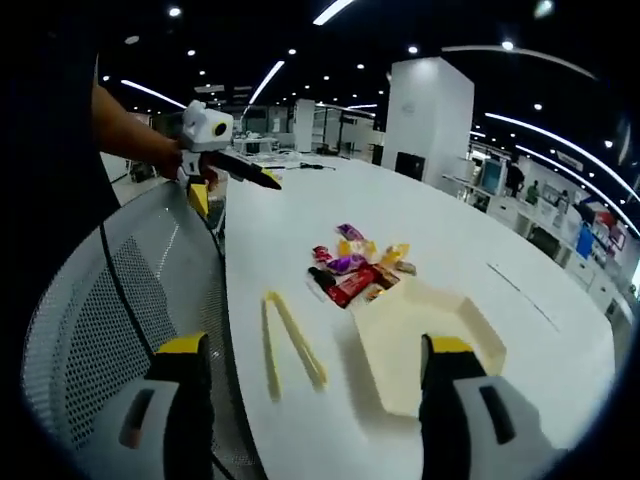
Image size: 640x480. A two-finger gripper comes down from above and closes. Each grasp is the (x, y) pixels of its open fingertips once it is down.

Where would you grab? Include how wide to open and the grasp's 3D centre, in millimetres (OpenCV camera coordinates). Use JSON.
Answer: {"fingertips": [[284, 331], [304, 324]], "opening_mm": 27, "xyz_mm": [-26, 100, 237]}

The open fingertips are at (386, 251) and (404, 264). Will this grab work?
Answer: Yes

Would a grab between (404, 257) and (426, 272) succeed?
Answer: No

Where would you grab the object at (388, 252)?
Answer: [[380, 259], [408, 255]]

